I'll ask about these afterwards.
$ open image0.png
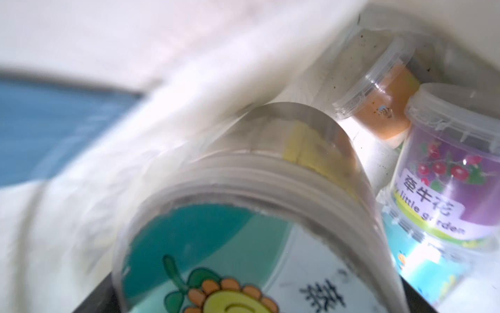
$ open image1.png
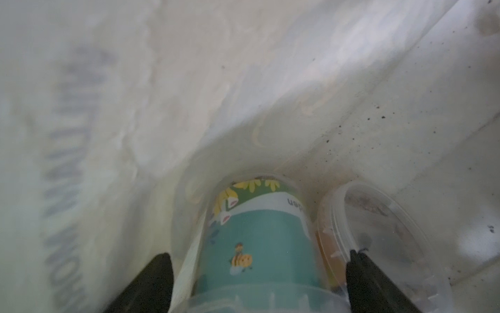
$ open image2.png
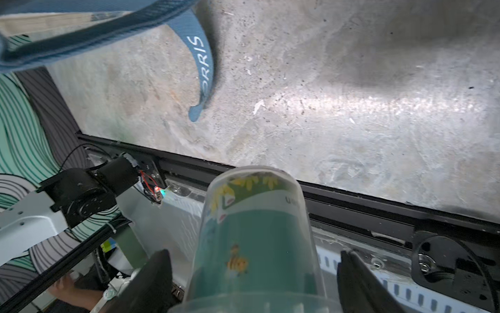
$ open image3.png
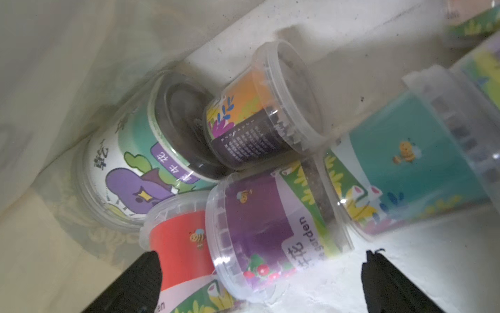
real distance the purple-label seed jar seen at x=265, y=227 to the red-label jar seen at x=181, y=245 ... 4.9 cm
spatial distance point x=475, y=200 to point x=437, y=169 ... 2.0 cm
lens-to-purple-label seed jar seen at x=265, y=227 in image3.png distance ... 11.9 cm
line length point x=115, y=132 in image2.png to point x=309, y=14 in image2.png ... 46.4 cm
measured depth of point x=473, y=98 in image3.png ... 8.0 cm
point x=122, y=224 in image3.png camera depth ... 17.1 cm
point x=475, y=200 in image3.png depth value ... 9.2 cm
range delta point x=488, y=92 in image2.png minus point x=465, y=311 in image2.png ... -7.0 cm
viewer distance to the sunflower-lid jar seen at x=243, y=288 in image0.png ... 6.7 cm
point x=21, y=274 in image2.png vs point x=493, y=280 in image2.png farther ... Point x=21, y=274 in image2.png
